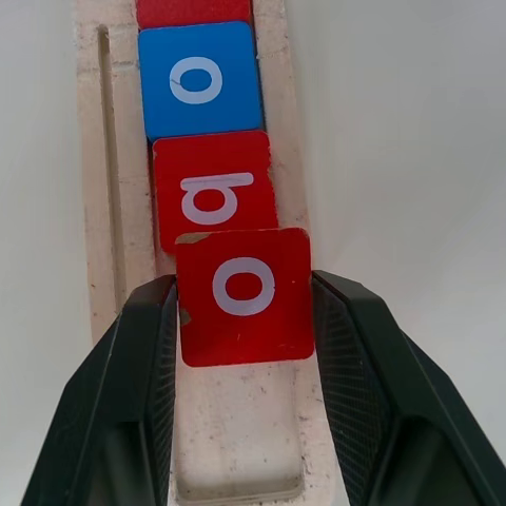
Is the blue square plastic-looking block @ (199, 67) narrow enough for a parallel gripper with a 7.2 cm stroke? True or false?

True

Quick check: is the red block @ (244, 279) less than 1 cm wide? True or false?

False

Up or down in the image: which way must the red block @ (244, 279) move to reach the blue square plastic-looking block @ (199, 67)?

Up

